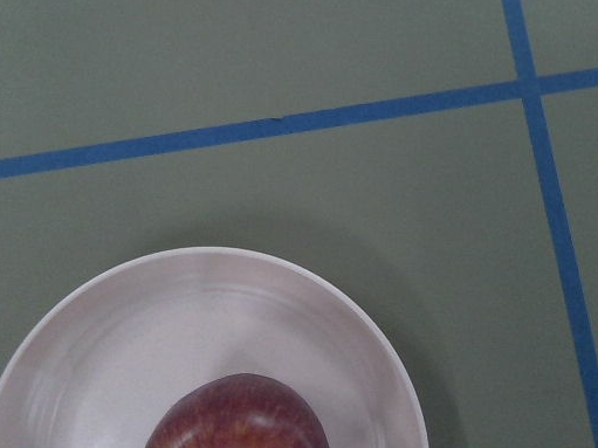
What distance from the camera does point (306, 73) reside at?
28.6 centimetres

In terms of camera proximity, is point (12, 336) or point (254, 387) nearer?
point (254, 387)

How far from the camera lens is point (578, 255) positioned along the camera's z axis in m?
0.274

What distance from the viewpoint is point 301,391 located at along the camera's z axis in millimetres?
263

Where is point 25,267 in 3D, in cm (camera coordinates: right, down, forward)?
(-13.9, 2.2, 27.9)

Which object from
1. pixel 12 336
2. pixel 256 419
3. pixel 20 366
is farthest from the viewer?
pixel 12 336

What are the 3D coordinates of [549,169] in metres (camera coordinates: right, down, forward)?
(0.129, -0.028, 0.277)

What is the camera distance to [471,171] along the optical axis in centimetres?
27.9

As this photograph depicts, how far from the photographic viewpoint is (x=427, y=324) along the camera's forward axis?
0.891ft

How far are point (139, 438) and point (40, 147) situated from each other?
0.155 meters

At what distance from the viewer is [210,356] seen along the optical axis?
0.267 metres

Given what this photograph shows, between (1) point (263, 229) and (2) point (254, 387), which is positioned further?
(1) point (263, 229)

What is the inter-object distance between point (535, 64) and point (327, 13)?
0.114m

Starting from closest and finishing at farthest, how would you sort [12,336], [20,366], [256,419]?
[256,419] → [20,366] → [12,336]

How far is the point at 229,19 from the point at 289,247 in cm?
12.5

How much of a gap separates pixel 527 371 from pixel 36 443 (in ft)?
0.787

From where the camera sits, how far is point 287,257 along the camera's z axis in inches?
10.89

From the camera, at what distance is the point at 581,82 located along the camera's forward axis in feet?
0.924

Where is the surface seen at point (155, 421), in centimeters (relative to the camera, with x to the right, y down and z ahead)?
(-6.9, 9.6, 26.5)

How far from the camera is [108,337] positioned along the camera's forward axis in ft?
0.871

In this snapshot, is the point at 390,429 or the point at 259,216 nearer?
the point at 390,429

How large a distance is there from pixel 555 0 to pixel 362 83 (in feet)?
0.374

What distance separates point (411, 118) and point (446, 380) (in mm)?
135
